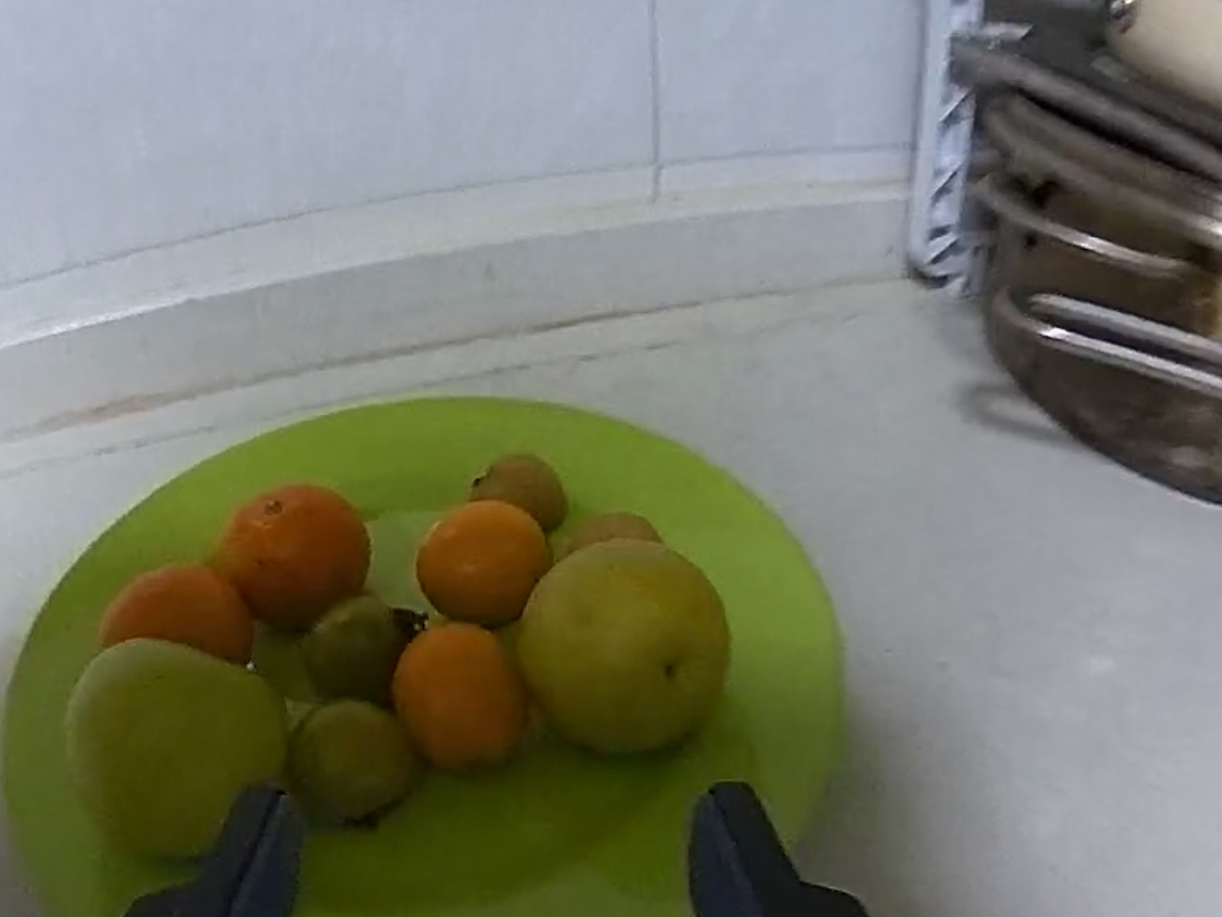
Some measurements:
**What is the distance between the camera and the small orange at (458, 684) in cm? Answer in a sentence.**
Seen from the camera, the small orange at (458, 684) lies at a depth of 21.6 cm.

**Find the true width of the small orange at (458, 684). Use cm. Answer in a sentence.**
The true width of the small orange at (458, 684) is 2.8 cm.

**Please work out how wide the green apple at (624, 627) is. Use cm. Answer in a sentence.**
The width of the green apple at (624, 627) is 4.7 cm.

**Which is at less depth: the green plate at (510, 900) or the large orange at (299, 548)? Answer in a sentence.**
Of the green plate at (510, 900) and the large orange at (299, 548), the lower depth value goes to the green plate.

